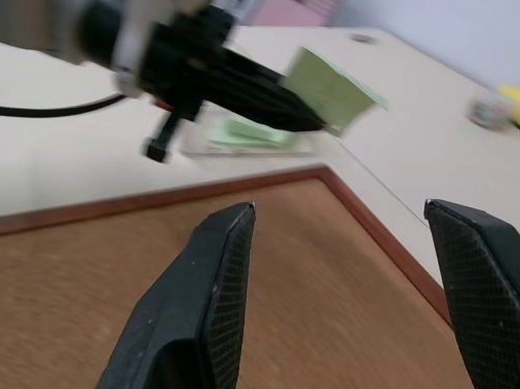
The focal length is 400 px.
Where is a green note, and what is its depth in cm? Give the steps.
Location: (334, 94)
Edges: (289, 71), (358, 115)
Apparent size = √((358 - 289)² + (115 - 71)²) = 82 px
Real size ≈ 4.6 cm
Depth = focal length · real size / apparent size = 400 · 4.6 / 82 = 22.4 cm
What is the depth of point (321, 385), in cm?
21.3
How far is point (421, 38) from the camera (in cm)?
83.9
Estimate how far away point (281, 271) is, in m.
0.273
